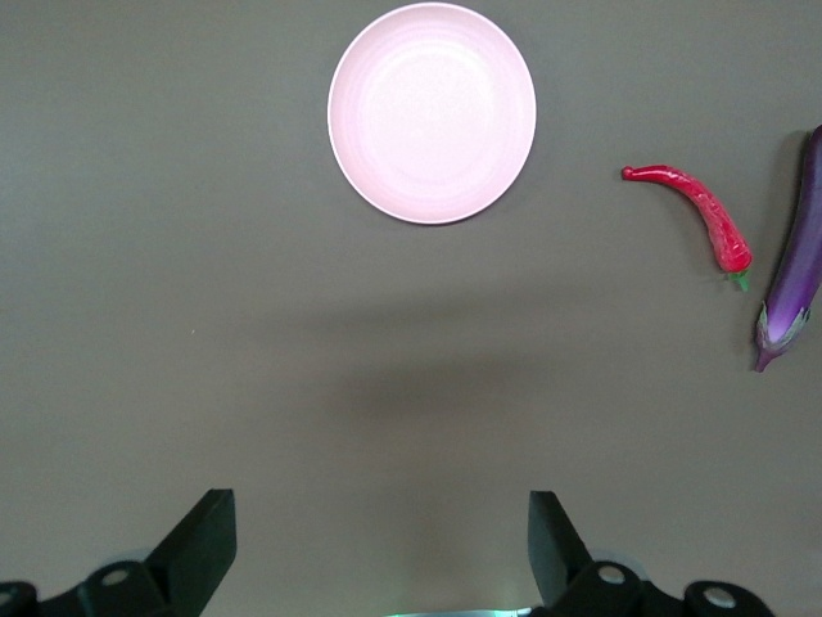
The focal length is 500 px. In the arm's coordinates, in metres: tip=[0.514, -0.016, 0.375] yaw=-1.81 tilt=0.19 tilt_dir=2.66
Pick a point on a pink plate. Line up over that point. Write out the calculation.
Pink plate: pixel (432, 102)
Spot straight below the gripper: (421, 278)
Error right in the picture: about 0.012 m
Error up in the picture: about 0.173 m
Picture right, in the arm's axes = (cos(yaw), sin(yaw)) = (cos(-1.81), sin(-1.81)) = (-0.237, -0.972)
Picture up, in the arm's axes = (-sin(yaw), cos(yaw)) = (0.972, -0.237)
Move = error right * picture right + error up * picture up = 0.012 * (-0.237, -0.972) + 0.173 * (0.972, -0.237) = (0.165, -0.053) m
New position = tip + move = (0.514, -0.016) + (0.165, -0.053) = (0.679, -0.069) m
Distance to move = sqrt(0.165^2 + (-0.053)^2) = 0.173 m
Lined up already (within 0.02 m)? 0.173 >= 0.02, so no
